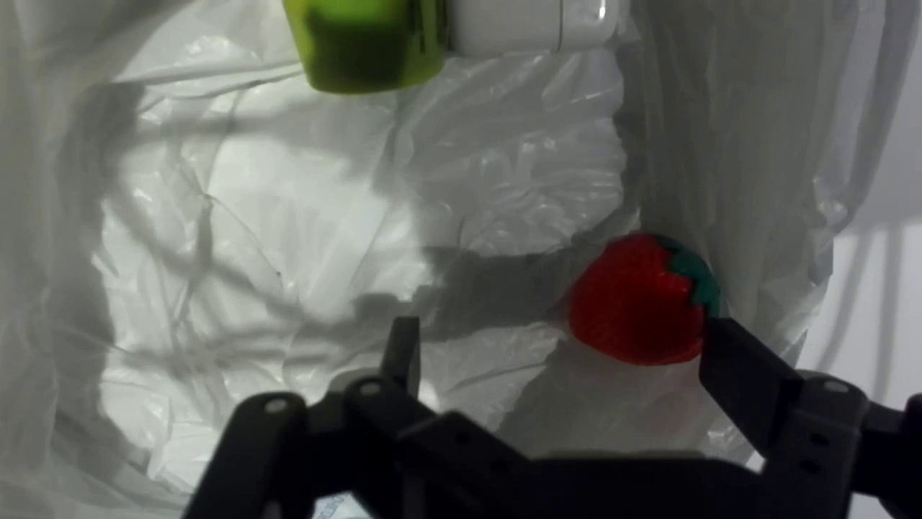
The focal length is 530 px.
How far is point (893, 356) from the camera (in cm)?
24.2
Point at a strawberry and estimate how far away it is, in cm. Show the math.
Location: (645, 290)
Endpoints: (619, 360), (672, 240)
Size in the image = √((672 − 619)² + (360 − 240)²) = 131 px
Real size ≈ 4.4 cm
Depth = focal length × real size ÷ size in the image = 530 × 4.4 ÷ 131 = 17.8 cm
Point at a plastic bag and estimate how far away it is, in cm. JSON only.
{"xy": [248, 213], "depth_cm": 17.2}
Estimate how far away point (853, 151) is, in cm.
12.8
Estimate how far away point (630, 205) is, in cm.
18.6
